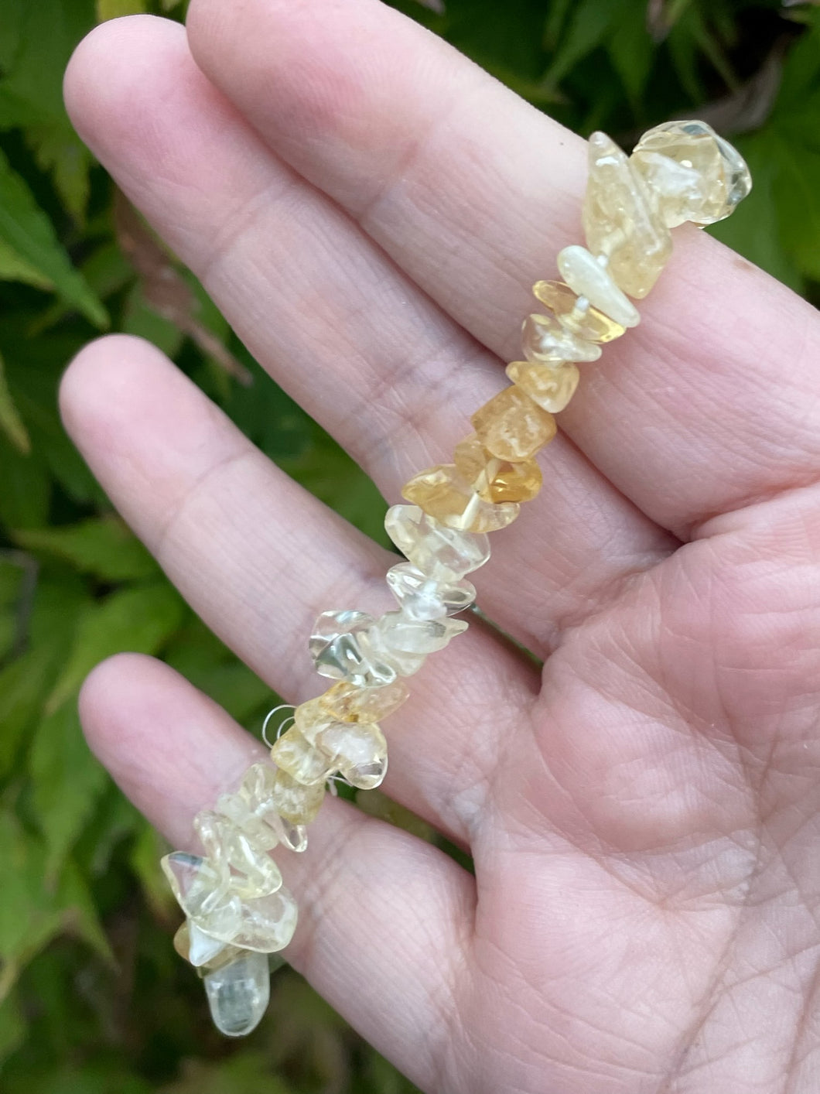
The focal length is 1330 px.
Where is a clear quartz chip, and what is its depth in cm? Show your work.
Position in the image: (691, 172)
Edge pixels: (640, 138), (737, 205)
Size in the image = √((737 - 640)² + (205 - 138)²) = 118 px
Real size ≈ 1.2 cm
Distance = focal length · real size / size in the image = 1330 · 1.2 / 118 = 13.5 cm
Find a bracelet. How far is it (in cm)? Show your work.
Position in the image: (438, 562)
Edge pixels: (201, 975), (700, 121)
Size in the image = √((700 - 201)² + (975 - 121)²) = 989 px
Real size ≈ 11.1 cm
Distance = focal length · real size / size in the image = 1330 · 11.1 / 989 = 14.9 cm
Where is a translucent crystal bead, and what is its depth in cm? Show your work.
Position in the image: (622, 220)
Edge pixels: (596, 135), (646, 292)
Size in the image = √((646 - 596)² + (292 - 135)²) = 165 px
Real size ≈ 1.7 cm
Distance = focal length · real size / size in the image = 1330 · 1.7 / 165 = 13.7 cm
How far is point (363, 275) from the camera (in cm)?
15.3
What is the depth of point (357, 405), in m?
0.158
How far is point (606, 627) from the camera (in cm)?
14.8
